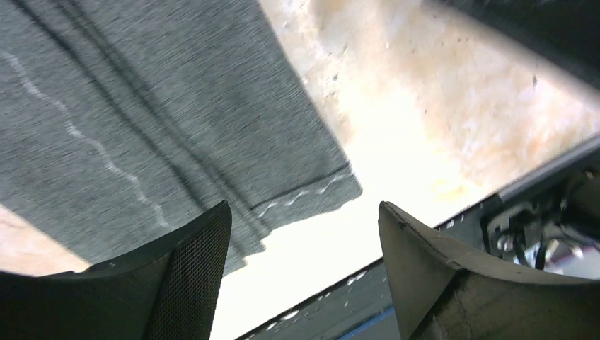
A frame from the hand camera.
farther from lens, the surface at [139, 77] or the surface at [515, 200] = the surface at [515, 200]
the surface at [57, 213] range from camera = 17 centimeters
further back: the surface at [102, 231] or the surface at [518, 194] = the surface at [518, 194]
